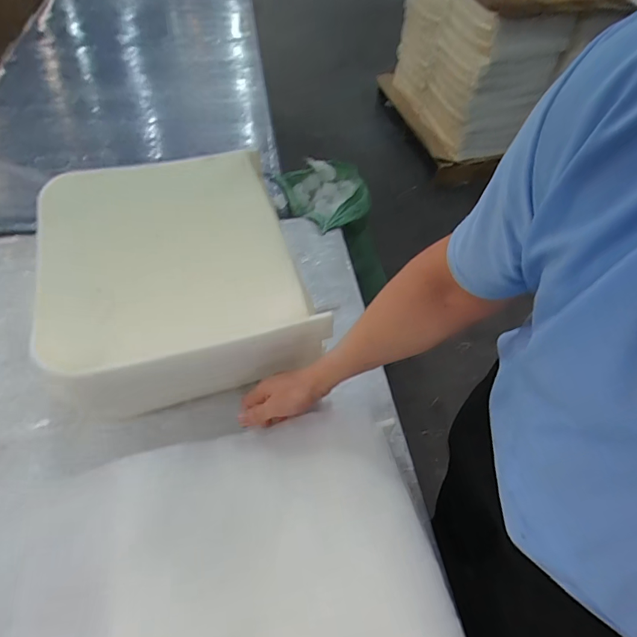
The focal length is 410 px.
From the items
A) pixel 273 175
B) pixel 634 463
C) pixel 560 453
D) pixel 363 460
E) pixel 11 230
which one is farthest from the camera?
pixel 273 175

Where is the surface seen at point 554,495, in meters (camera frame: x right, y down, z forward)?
(0.209, 0.157, 0.368)

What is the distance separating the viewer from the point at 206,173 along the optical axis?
0.853m

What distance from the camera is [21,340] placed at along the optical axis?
770 mm

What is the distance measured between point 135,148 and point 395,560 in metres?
1.193

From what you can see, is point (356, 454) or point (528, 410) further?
point (356, 454)

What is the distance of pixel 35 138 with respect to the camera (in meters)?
1.259

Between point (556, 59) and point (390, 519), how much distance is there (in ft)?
6.688

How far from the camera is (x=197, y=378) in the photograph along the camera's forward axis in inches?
25.98

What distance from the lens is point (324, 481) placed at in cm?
61.0

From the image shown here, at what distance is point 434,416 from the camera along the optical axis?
4.689ft

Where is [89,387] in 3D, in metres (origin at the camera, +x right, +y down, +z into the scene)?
(-0.324, 0.098, 0.587)

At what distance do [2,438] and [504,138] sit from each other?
7.369 ft

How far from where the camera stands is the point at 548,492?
381 mm

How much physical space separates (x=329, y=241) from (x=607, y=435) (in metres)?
0.798

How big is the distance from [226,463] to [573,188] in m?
0.537

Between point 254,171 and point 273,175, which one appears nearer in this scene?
point 254,171

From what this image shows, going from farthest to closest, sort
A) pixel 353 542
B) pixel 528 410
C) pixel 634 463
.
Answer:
pixel 353 542 > pixel 528 410 > pixel 634 463

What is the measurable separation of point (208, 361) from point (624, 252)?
536 mm

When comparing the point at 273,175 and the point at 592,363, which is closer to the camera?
the point at 592,363

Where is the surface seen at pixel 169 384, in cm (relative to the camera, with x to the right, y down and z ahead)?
(-23.3, 10.3, 64.9)

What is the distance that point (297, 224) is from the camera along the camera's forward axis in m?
1.018

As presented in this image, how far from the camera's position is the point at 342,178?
1139mm
